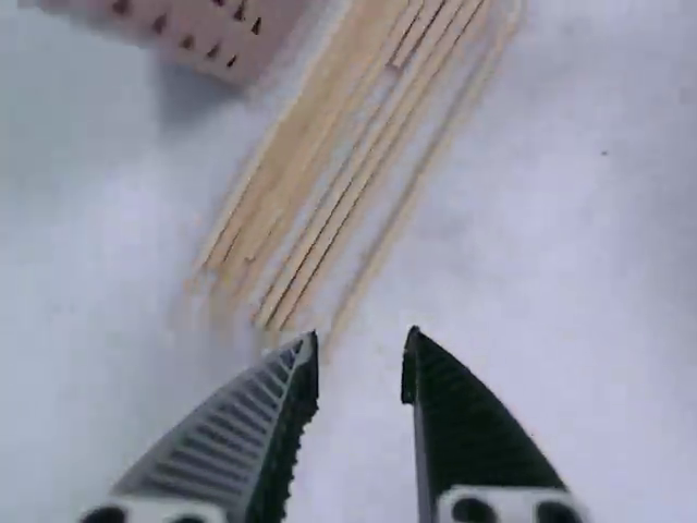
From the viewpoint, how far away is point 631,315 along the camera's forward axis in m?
0.20

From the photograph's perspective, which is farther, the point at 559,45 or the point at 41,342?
the point at 41,342

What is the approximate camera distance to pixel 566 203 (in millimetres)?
197

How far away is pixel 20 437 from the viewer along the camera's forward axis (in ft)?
0.87

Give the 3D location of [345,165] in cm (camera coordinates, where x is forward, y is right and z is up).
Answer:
(21.2, -0.1, 4.2)

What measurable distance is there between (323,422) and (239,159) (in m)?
0.13

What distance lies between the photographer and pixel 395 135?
0.678 feet

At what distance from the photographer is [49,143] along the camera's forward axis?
0.777 feet

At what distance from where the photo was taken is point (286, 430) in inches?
3.86

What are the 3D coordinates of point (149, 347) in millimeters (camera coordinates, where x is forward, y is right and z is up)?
(242, -98, -41)

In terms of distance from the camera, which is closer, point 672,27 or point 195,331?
point 672,27

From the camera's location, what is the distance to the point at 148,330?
24.1 cm

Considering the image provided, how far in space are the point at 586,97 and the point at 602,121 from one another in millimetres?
11

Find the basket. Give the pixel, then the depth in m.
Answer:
[208,26], 0.168 m

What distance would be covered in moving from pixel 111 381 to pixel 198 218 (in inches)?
3.83

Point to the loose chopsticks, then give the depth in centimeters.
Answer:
[349,185], 21.3 centimeters

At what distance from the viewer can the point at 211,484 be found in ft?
0.27

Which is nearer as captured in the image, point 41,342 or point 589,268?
point 589,268

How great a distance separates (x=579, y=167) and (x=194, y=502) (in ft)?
0.59
